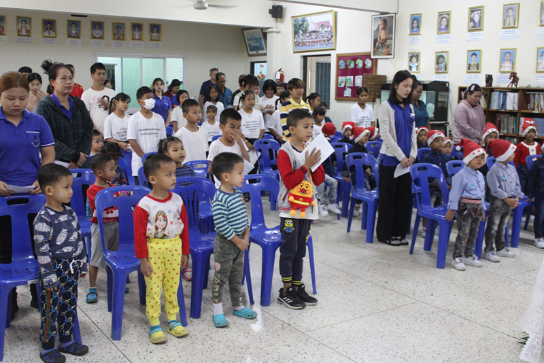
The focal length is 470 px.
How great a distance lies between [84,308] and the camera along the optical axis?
3.05 m

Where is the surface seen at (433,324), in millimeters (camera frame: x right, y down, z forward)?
(1007, 892, 2928)

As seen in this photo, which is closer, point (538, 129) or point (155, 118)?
point (155, 118)

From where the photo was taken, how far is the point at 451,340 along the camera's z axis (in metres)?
2.74

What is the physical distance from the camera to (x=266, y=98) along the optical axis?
712 cm

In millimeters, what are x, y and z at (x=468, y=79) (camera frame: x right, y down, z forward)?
(3260, -1684, 7777)

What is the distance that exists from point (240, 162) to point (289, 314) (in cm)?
105

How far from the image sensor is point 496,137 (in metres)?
5.32

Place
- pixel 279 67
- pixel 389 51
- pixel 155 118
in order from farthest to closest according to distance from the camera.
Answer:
pixel 279 67, pixel 389 51, pixel 155 118

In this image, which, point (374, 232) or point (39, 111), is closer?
point (39, 111)

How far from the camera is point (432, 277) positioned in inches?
147

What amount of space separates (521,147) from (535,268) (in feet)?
6.42

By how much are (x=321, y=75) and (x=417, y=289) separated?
8299 mm

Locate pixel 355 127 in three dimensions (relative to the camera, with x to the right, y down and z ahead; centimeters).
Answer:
(104, -67, 584)

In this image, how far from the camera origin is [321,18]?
10.2m

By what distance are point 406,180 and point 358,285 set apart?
4.63ft

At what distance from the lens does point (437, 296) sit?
3371 mm

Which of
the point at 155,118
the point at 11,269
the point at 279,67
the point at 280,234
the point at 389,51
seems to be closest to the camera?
the point at 11,269

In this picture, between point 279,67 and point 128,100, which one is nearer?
point 128,100

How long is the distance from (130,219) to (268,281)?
3.22ft

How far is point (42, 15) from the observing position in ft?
32.0

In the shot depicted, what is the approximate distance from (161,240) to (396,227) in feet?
8.97

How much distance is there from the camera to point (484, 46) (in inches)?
296
